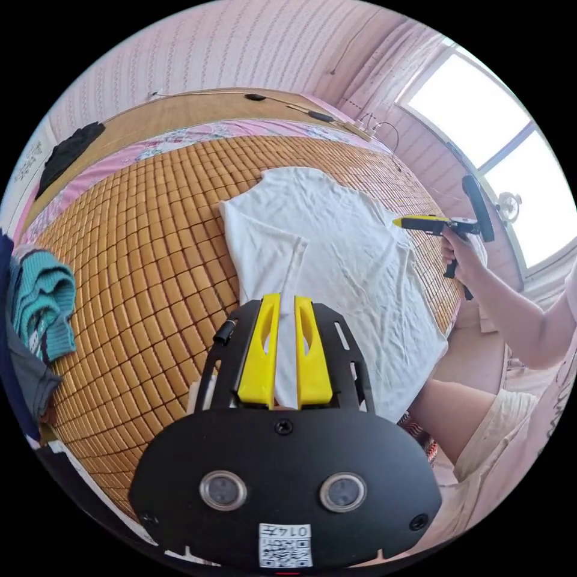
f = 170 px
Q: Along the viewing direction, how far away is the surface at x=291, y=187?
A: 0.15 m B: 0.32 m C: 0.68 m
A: B
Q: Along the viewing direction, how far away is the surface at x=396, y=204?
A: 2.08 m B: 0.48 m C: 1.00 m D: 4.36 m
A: B
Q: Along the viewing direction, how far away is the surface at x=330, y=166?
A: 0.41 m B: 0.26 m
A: A
